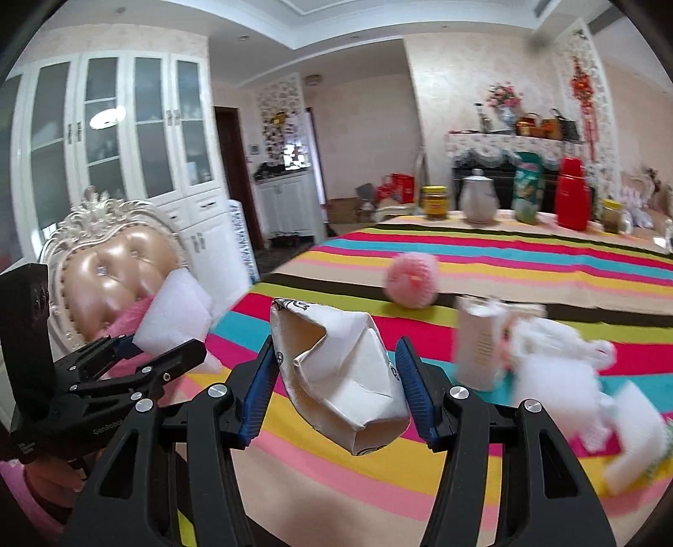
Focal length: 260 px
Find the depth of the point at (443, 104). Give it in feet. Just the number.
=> 6.9
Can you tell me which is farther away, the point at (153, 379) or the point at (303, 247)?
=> point at (303, 247)
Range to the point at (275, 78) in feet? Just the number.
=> 9.0
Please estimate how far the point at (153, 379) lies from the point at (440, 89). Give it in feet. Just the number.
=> 10.0
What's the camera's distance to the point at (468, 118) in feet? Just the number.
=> 6.8
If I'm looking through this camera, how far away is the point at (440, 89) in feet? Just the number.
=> 6.7
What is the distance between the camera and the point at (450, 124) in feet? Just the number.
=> 7.1
